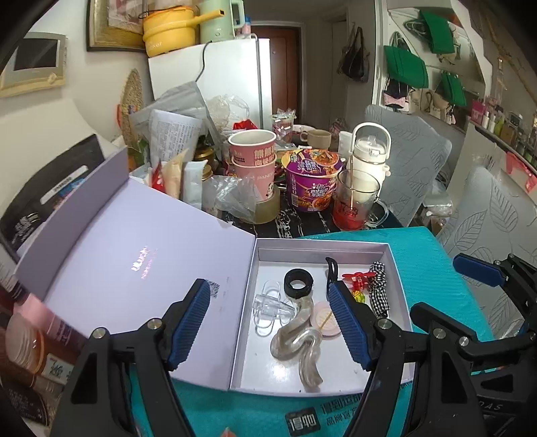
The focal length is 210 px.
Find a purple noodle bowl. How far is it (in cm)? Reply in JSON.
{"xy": [314, 178], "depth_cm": 39.1}
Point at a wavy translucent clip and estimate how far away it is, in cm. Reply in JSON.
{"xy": [299, 340], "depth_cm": 22.2}
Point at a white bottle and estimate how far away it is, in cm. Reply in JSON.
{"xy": [371, 161], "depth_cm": 39.5}
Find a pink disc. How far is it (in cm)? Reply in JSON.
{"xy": [321, 317], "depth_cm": 26.1}
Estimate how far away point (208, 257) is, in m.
0.25
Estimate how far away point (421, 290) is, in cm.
28.3
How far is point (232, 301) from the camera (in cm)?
23.2
